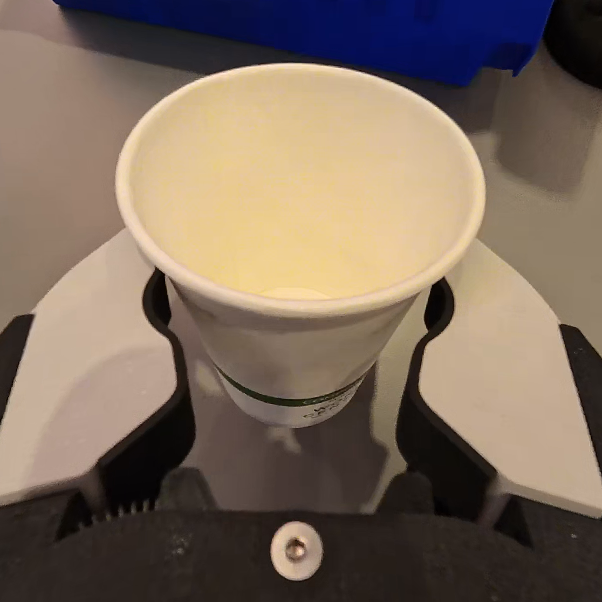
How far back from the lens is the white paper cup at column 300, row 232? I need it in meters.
0.151 m
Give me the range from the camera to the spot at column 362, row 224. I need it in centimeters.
14.2 cm
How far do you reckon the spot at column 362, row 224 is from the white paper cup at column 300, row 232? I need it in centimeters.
2.3 cm
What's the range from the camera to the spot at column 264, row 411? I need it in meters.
0.151 m
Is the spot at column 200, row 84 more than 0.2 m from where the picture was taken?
nope
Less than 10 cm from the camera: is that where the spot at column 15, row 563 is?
yep
